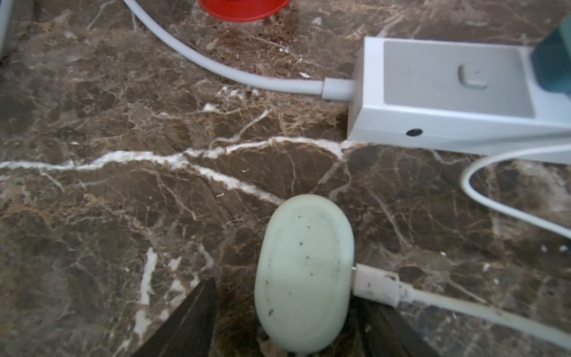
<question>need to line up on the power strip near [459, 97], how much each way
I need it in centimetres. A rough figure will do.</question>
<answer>Right 8 centimeters; up 8 centimeters</answer>
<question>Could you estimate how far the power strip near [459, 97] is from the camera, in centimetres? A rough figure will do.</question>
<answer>Approximately 9 centimeters</answer>
